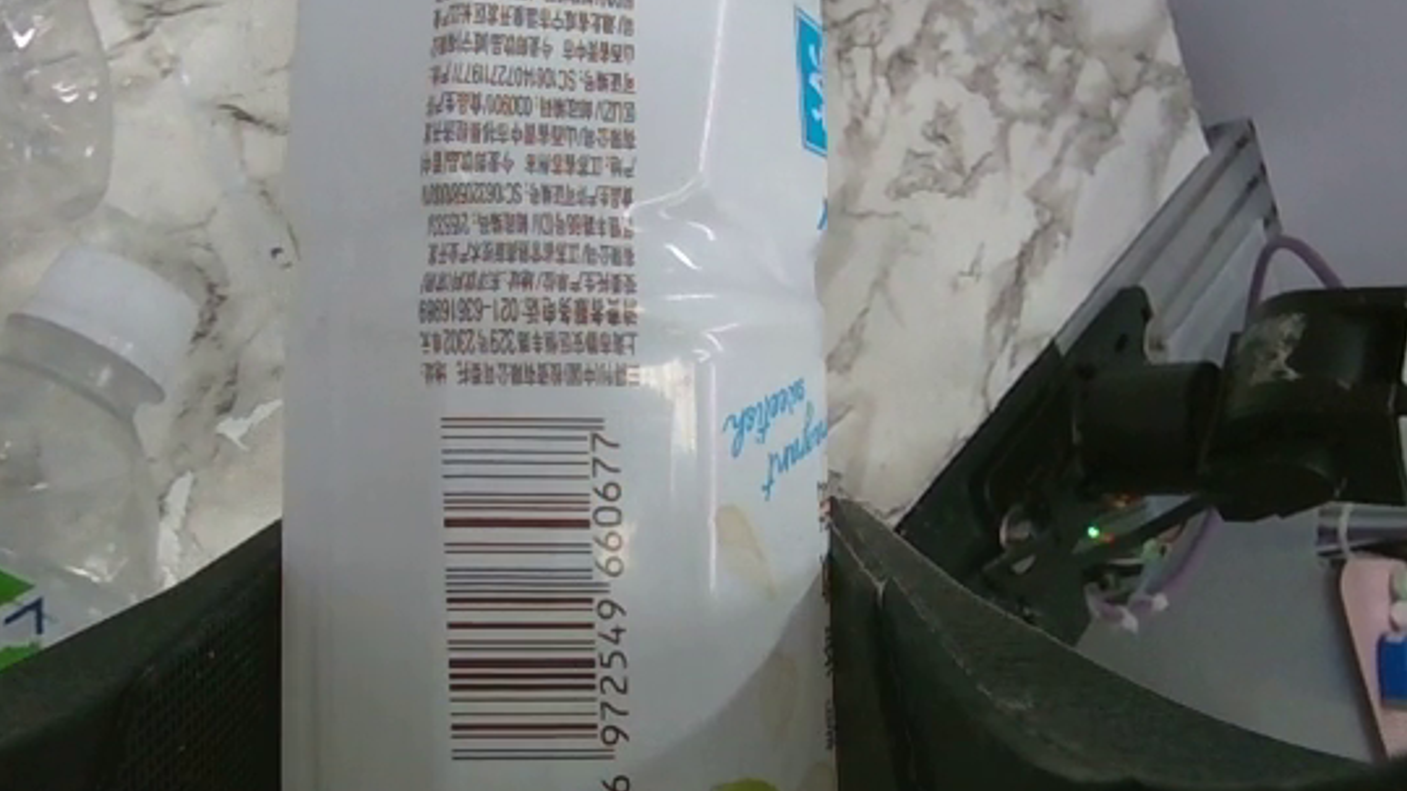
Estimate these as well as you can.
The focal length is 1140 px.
1. Would the white cap @ [100, 298] appear on the left or right if this photo were shown mirrored? Answer in JSON.
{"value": "right"}
2. Measured horizontally, which is nearer the left border of the photo: the barcode or the white cap @ [100, 298]? Answer in JSON.
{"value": "the white cap"}
3. If the two objects were slid sideways until they lined up along the camera's line of sight, which would block the other from view, the white cap @ [100, 298] or the barcode? Answer in JSON.
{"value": "the barcode"}
4. Were both items moved onto the same ray from the camera without changing their distances, which would be the occluder, the white cap @ [100, 298] or the barcode? Answer in JSON.
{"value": "the barcode"}
